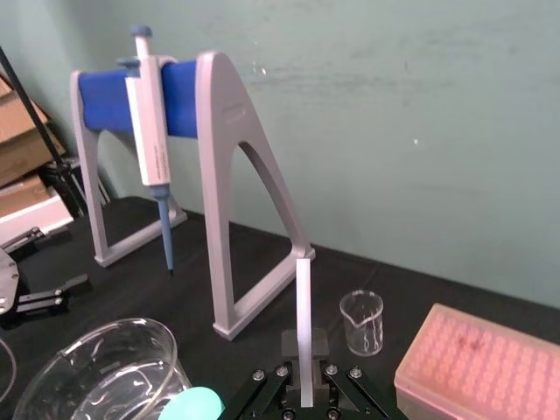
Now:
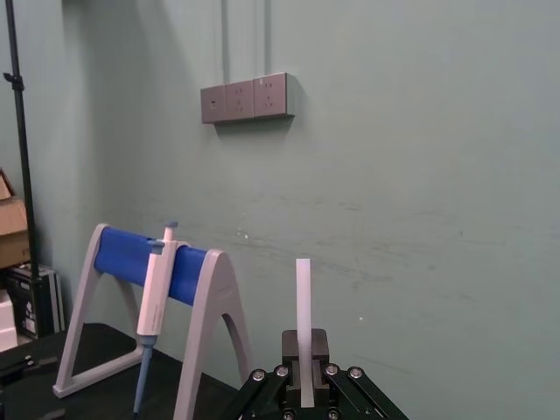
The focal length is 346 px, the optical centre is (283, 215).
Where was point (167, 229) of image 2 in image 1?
[138, 40]
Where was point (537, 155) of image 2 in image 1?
out of view
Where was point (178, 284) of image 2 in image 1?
[176, 115]
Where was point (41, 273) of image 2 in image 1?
[73, 164]
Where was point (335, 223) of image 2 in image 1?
[373, 21]
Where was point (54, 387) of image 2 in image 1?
[95, 258]
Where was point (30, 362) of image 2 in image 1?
[38, 234]
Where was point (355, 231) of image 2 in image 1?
[402, 25]
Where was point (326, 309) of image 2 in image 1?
[372, 138]
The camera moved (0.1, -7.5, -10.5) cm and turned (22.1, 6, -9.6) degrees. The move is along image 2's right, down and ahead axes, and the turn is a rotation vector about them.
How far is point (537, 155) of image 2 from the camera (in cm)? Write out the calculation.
Match in image 1: out of view, so can't triangulate
Estimated depth: about 52.5 cm
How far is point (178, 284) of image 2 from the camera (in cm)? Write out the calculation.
Match in image 1: (176, 115)
Lens distortion: small
With the camera's turn undone = (176, 115) rotated by (-22.1, -6, 9.6) degrees = (148, 230)
Parallax in y = 230 - 284 = -54 px
Pixels from centre = 230 - 215 = 15 px
Depth = (focal length * move down - pixels from centre * move ahead) / parallax = (346 * (-7.5) - 15 * (-10.5)) / (-54) = (-2595 - (-157.5)) / (-54) = -2437.5 / (-54) = 45.1 cm
